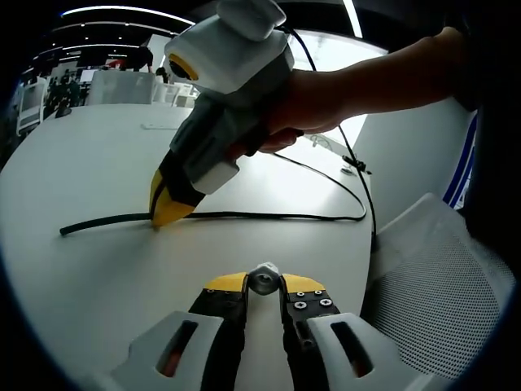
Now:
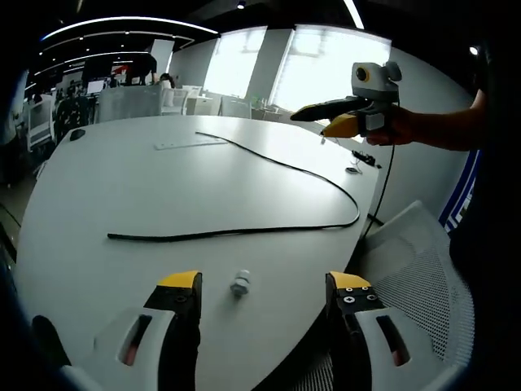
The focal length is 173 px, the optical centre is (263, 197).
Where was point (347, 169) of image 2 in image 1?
[342, 170]
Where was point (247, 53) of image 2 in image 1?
hidden
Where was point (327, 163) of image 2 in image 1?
[322, 162]
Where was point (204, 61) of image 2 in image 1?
hidden
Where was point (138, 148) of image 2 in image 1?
[124, 127]
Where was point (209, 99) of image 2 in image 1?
hidden
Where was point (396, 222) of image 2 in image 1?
[409, 215]
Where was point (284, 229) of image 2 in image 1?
[295, 217]
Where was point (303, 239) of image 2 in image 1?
[317, 229]
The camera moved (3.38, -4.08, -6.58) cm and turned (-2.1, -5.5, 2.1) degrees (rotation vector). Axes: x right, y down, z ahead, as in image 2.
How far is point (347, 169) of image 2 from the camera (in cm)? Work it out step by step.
Match in image 1: (342, 170)
Lens distortion: too large to triangulate
Estimated depth ≈ 88.8 cm
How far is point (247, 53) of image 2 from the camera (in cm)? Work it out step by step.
Match in image 1: hidden, so can't triangulate
Estimated depth ≈ 296.6 cm
